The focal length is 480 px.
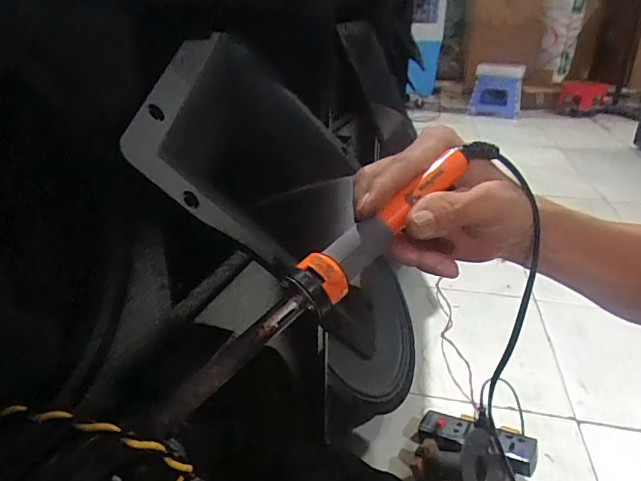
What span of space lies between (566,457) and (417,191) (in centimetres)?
73.4

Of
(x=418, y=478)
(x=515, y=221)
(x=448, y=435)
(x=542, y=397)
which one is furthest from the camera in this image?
(x=542, y=397)

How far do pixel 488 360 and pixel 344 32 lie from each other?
2.154 feet

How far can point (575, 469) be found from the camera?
0.758m

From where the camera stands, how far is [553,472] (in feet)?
2.447

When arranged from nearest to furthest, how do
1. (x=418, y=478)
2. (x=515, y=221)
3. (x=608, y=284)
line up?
(x=515, y=221)
(x=608, y=284)
(x=418, y=478)

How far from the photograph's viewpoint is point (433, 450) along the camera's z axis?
707mm

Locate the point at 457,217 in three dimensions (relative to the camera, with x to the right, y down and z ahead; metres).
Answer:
(0.070, -0.012, 0.245)

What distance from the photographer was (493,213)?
258 mm

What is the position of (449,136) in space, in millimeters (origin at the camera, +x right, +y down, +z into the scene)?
(75, -60, 278)

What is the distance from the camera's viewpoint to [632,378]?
0.916 m

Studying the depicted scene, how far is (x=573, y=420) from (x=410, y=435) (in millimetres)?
289

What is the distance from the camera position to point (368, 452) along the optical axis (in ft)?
2.503

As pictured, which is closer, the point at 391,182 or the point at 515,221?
the point at 391,182

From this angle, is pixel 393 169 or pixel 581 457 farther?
pixel 581 457

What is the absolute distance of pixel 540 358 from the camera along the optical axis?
898 millimetres

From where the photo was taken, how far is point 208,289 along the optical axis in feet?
0.984

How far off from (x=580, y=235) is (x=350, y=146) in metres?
0.457

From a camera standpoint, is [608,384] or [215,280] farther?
[608,384]

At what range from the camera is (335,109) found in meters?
0.743

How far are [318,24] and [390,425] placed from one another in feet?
2.065

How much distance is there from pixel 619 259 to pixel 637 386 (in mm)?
728

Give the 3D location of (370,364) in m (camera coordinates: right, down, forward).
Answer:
(0.077, 0.191, 0.736)
